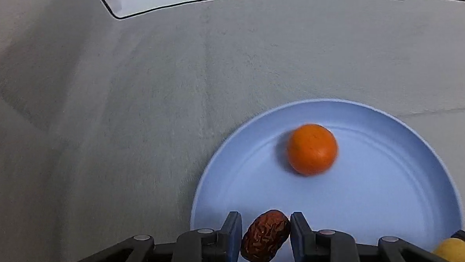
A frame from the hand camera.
What width must the gripper clear to close on the small orange near <311, 147>?
3.7 cm
Depth estimate for the small orange near <311, 147>, please.
20.5 cm
Judging from the image, how far is the gray sheet near <103, 119> from the wrinkled red date near <270, 228>?
21.0 cm
